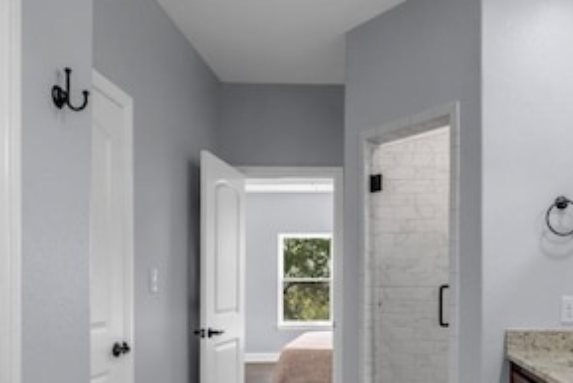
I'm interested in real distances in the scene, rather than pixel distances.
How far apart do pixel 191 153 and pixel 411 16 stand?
1.58 m

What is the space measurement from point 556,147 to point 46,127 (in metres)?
2.02

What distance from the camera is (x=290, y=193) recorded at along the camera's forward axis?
8.32 meters

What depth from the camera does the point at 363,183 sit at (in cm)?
301

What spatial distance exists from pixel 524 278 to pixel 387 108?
4.01 ft

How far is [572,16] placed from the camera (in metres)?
2.44

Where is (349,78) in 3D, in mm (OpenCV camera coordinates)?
(405, -639, 3227)

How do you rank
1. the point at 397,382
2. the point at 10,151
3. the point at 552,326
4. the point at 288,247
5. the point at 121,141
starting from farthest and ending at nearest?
the point at 288,247, the point at 397,382, the point at 121,141, the point at 552,326, the point at 10,151

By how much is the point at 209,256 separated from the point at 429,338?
1.53 m

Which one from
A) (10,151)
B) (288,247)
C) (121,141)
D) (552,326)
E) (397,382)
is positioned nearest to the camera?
(10,151)

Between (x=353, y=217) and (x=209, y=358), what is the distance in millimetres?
1271

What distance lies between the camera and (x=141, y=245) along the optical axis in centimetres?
286

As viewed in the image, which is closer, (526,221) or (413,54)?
(526,221)

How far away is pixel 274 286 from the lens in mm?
8206

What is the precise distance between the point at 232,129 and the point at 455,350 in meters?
2.49

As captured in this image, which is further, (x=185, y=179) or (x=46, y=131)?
(x=185, y=179)

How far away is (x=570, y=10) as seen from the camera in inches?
96.3

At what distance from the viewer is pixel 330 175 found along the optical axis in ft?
13.0

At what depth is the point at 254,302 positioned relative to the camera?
815 centimetres

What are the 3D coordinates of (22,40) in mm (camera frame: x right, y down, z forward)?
(-653, -365, 1621)

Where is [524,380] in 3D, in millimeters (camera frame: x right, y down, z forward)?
(986, 775, 1947)

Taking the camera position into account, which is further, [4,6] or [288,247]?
[288,247]

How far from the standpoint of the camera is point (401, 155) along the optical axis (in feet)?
11.4
